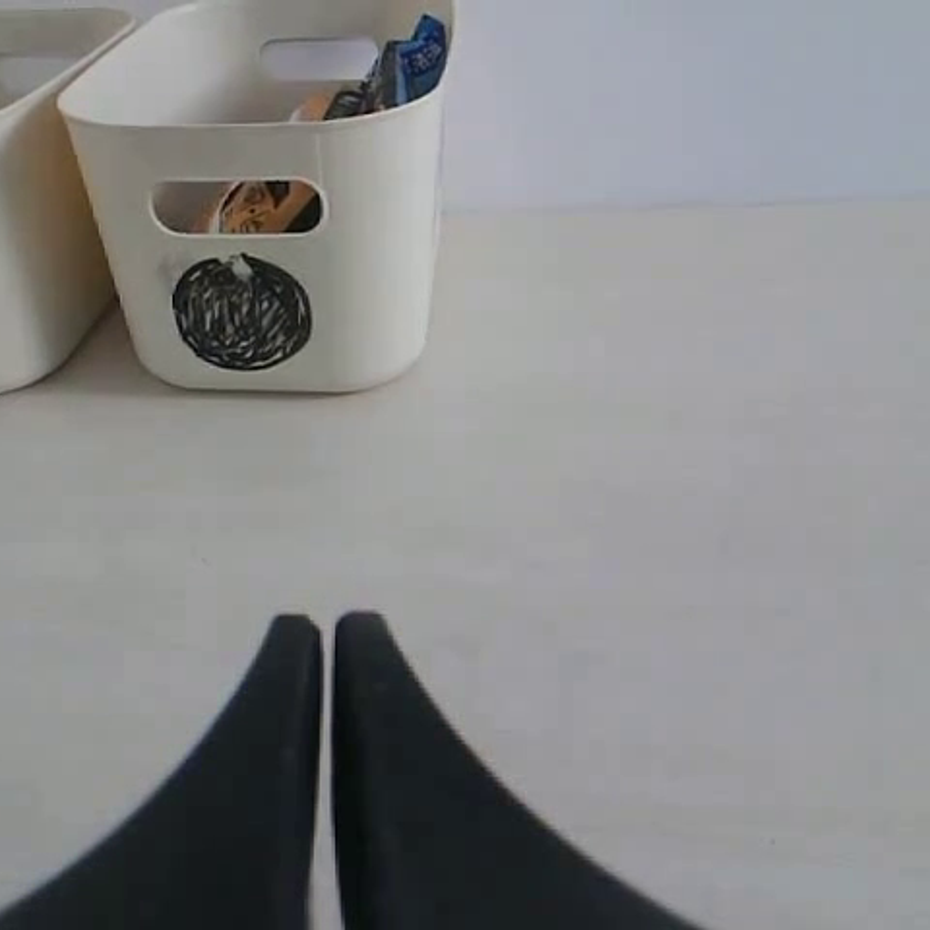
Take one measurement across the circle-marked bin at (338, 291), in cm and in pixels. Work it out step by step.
Real size ≈ 16.2 cm
Edges: (92, 195), (438, 195)
Apparent size = 438 - 92 = 346 px
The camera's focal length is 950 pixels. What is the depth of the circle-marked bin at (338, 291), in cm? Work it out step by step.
Depth = focal length · real size / apparent size = 950 · 16.2 / 346 = 44.5 cm
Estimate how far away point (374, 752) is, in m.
0.08
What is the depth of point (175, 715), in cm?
33.1
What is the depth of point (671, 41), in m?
0.59
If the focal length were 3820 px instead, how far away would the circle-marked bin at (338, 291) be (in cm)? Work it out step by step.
Depth = focal length · real size / apparent size = 3820 · 16.2 / 346 = 178.9 cm
